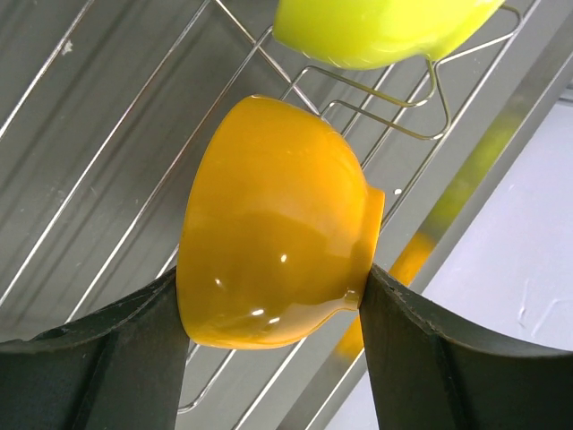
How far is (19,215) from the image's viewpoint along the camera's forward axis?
6.29 inches

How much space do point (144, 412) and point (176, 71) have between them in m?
0.149

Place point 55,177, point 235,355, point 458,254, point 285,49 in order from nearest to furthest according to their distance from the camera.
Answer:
1. point 55,177
2. point 285,49
3. point 235,355
4. point 458,254

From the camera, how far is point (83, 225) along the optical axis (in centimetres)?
17.9

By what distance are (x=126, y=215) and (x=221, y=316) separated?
109 mm

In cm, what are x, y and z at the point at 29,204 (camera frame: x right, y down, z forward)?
(-11.9, -0.6, 16.1)

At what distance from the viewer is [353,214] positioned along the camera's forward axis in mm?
122

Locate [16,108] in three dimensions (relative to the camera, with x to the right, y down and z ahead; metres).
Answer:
(-0.110, -0.045, 0.142)

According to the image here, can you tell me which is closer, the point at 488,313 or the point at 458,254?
the point at 488,313

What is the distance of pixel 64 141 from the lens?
15.7 cm

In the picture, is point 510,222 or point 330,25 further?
point 510,222

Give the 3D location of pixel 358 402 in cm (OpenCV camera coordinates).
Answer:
(11.6, 29.6, 55.8)

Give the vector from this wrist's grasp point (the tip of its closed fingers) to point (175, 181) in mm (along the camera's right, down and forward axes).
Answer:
(-59, -41, 50)

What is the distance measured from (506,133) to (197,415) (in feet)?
1.073

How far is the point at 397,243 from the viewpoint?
0.401 metres

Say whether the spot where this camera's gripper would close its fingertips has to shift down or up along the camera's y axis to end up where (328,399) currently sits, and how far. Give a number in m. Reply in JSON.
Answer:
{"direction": "down", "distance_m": 0.077}

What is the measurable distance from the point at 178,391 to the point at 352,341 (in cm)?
10.1

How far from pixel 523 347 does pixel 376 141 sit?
0.250 metres

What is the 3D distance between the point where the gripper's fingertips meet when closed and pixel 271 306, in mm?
38

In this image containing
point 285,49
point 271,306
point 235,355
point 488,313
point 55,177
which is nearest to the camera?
point 271,306

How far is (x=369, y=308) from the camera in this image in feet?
0.402

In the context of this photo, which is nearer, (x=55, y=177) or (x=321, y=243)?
(x=321, y=243)

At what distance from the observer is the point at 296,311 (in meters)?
0.117

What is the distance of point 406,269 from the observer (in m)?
0.185

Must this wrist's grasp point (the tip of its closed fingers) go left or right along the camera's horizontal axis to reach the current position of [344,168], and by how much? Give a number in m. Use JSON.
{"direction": "right", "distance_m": 0.024}

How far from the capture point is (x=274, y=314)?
4.47 inches

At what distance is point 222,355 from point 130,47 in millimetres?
240
